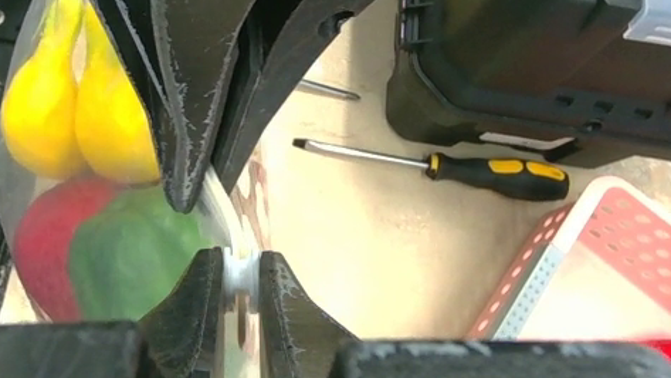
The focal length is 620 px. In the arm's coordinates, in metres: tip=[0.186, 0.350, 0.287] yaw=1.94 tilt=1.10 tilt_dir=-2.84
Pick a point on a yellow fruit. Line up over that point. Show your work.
Yellow fruit: pixel (111, 117)
Spot straight below the gripper: (192, 312)
Error right in the picture ~ -0.041 m
Error up in the picture ~ 0.062 m
Picture right, in the arm's axes = (cos(yaw), sin(yaw)) = (cos(1.94), sin(1.94)) = (-0.361, 0.933)
Picture up, in the arm's axes = (-sin(yaw), cos(yaw)) = (-0.933, -0.361)
Move = error right * picture right + error up * picture up = -0.041 * (-0.361, 0.933) + 0.062 * (-0.933, -0.361) = (-0.043, -0.061) m
Target = tip + move = (0.186, 0.350) + (-0.043, -0.061) = (0.143, 0.289) m
Distance to move = sqrt((-0.043)**2 + (-0.061)**2) = 0.075 m
Lined up to begin with (within 0.02 m)? 0.075 >= 0.02, so no
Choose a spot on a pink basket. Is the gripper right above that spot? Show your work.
Pink basket: pixel (616, 276)
Spot straight below the gripper: (192, 312)
Error right in the picture ~ 0.306 m
Error up in the picture ~ 0.022 m
Picture right, in the arm's axes = (cos(yaw), sin(yaw)) = (cos(1.94), sin(1.94)) = (-0.361, 0.933)
Picture up, in the arm's axes = (-sin(yaw), cos(yaw)) = (-0.933, -0.361)
Move = error right * picture right + error up * picture up = 0.306 * (-0.361, 0.933) + 0.022 * (-0.933, -0.361) = (-0.131, 0.278) m
Target = tip + move = (0.186, 0.350) + (-0.131, 0.278) = (0.055, 0.628) m
Distance to move = sqrt((-0.131)**2 + 0.278**2) = 0.307 m
Lined up (within 0.02 m)? 0.307 >= 0.02, so no
